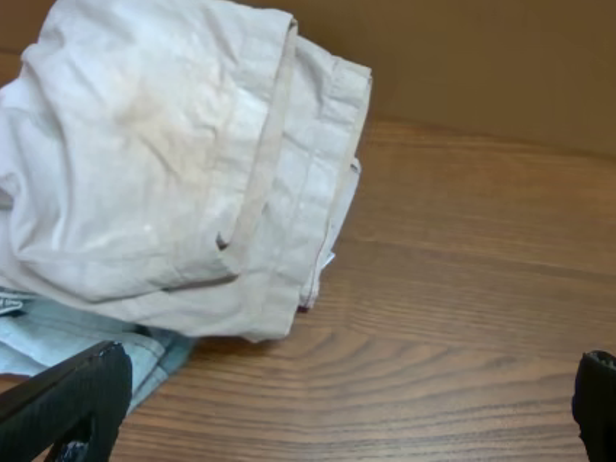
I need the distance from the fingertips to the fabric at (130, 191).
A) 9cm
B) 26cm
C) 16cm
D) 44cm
B)
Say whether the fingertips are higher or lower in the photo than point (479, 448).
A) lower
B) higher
B)
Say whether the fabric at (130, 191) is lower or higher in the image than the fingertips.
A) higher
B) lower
A)
